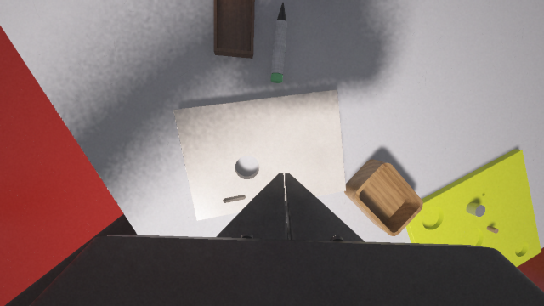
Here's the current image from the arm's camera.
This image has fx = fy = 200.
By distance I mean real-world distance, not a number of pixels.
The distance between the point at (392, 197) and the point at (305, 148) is 16 cm.
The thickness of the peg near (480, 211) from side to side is 2 cm.
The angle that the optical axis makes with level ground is 78 degrees.
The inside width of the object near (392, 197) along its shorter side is 5 cm.
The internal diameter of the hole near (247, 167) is 3 cm.
